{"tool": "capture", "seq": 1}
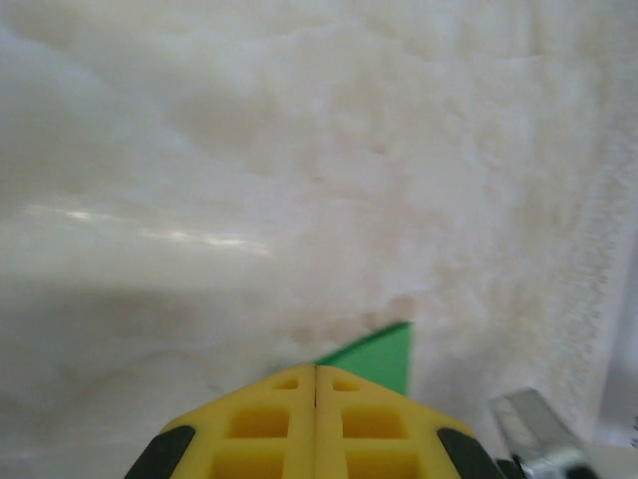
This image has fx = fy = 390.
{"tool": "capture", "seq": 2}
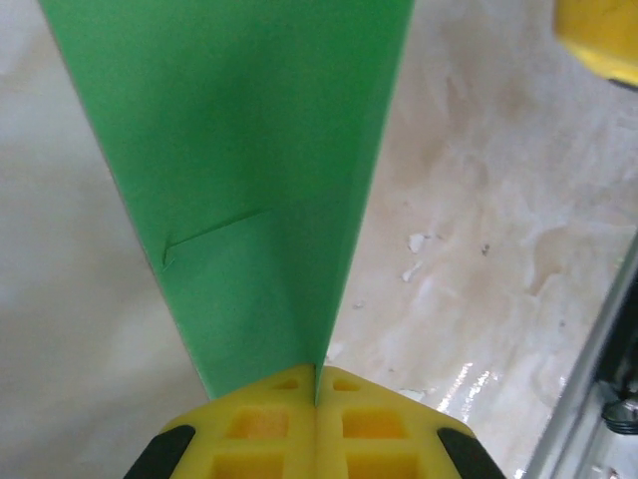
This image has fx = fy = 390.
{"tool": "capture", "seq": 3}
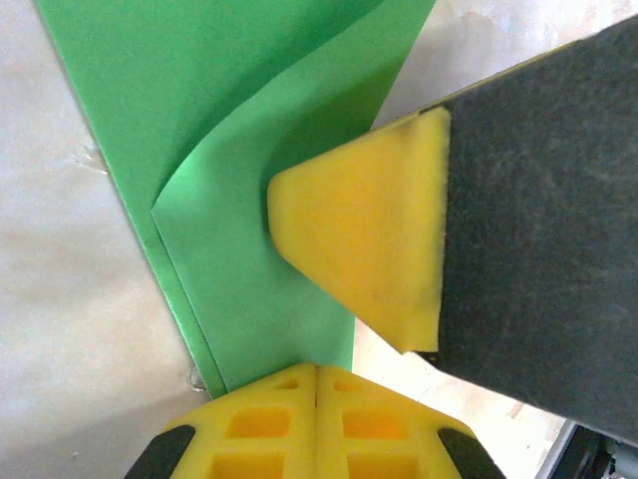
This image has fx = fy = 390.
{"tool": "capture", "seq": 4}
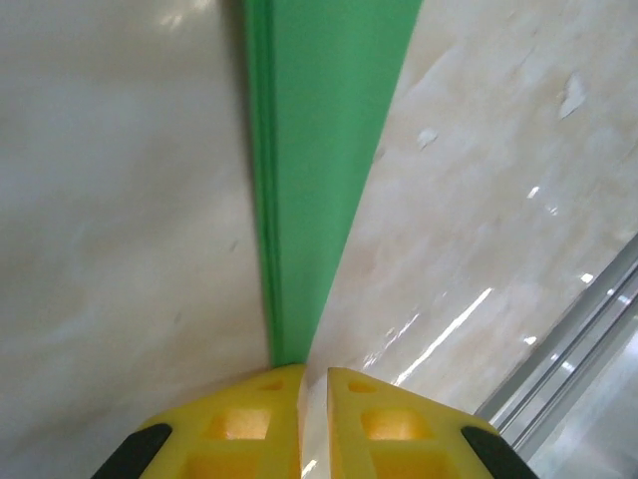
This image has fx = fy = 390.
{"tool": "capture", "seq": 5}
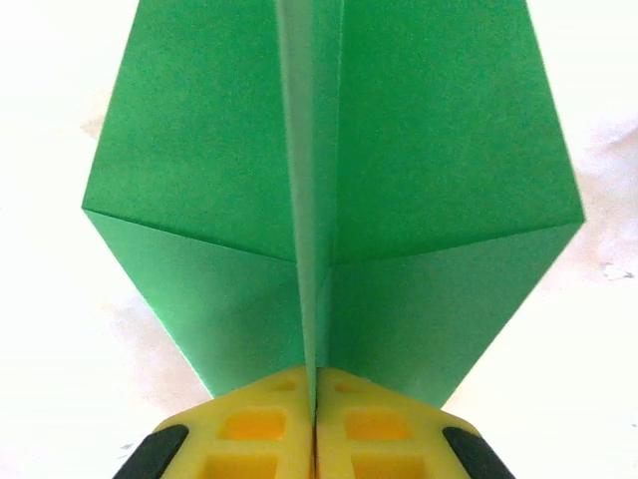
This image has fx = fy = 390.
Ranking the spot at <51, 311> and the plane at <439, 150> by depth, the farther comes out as the spot at <51, 311>.
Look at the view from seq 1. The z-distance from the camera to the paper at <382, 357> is 17.1 cm.
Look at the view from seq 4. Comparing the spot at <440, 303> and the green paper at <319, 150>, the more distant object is the spot at <440, 303>.
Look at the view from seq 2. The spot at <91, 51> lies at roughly 7.6 cm from the camera.
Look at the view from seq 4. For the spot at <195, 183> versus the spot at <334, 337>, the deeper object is the spot at <334, 337>.
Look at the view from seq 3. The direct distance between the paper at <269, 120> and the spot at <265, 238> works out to 2.3 cm.
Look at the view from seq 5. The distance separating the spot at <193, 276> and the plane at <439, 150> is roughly 5.8 cm.
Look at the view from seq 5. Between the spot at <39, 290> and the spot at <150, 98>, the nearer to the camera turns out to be the spot at <150, 98>.
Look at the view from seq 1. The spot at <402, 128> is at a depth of 16.1 cm.
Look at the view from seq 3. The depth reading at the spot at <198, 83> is 6.9 cm.
